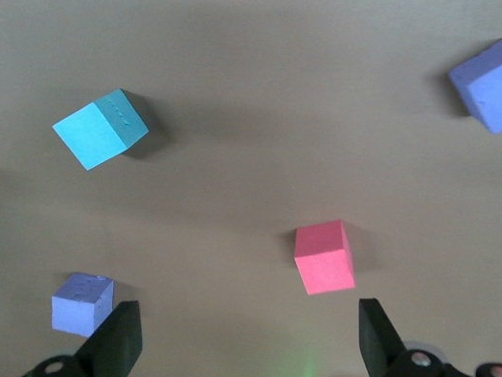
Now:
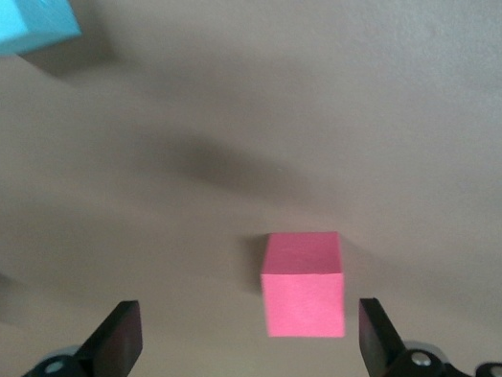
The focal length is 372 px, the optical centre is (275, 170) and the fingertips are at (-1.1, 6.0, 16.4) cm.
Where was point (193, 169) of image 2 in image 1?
[238, 197]
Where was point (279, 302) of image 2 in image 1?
[309, 273]
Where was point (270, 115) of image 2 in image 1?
[282, 154]
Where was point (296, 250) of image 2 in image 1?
[315, 238]
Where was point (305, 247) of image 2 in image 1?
[320, 234]
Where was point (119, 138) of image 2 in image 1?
[187, 188]
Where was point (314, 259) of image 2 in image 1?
[327, 241]
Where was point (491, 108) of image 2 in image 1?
[423, 123]
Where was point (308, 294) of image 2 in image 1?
[327, 265]
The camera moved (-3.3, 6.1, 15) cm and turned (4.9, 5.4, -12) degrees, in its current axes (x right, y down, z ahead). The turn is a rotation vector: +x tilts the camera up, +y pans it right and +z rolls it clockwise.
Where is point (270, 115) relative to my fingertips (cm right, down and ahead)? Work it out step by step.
Same point in image 1: (282, 154)
Lens distortion: small
Corrected for the turn = (282, 154) rotated by (-4.9, -5.4, 12) degrees = (247, 184)
Parallax in y = 184 − 115 = 69 px
Pixels from centre = 184 − 170 = 14 px
Depth = (focal length × move down − pixels from centre × move ahead) / parallax = (372 × 6.1 − 14 × 15) / 69 = (2269.2 − 210) / 69 = 2059.2 / 69 = 29.8 cm
Right of the camera = (x − centre x) × depth / focal length = (270 − 275) × 29.8 / 372 = -0.4 cm
Down from the camera = (y − centre y) × depth / focal length = (115 − 170) × 29.8 / 372 = -4.4 cm
Offset = (right, down, depth) − fingertips = (-0.4, -4.4, 29.8) − (-1.1, 6.0, 16.4) = (0.7, -10.4, 13.4) cm
If I closed now, would that point be between the fingertips? no
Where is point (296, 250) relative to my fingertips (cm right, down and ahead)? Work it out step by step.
Same point in image 1: (315, 238)
Lens distortion: small
Corrected for the turn = (315, 238) rotated by (-4.9, -5.4, 12) degrees = (262, 274)
Parallax in x = 262 − 296 = -34 px
Pixels from centre = 262 − 275 = -13 px
Depth = (focal length × move right − pixels from centre × move ahead) / parallax = (372 × (-3.3) − (-13) × 15) / (-34) = (-1227.6 − (-195)) / (-34) = -1032.6 / (-34) = 30.4 cm
Right of the camera = (x − centre x) × depth / focal length = (296 − 275) × 30.4 / 372 = 1.7 cm
Down from the camera = (y − centre y) × depth / focal length = (250 − 170) × 30.4 / 372 = 6.5 cm
Offset = (right, down, depth) − fingertips = (1.7, 6.5, 30.4) − (-1.1, 6.0, 16.4) = (2.8, 0.5, 14.0) cm
If I closed now, would that point be between the fingertips? no
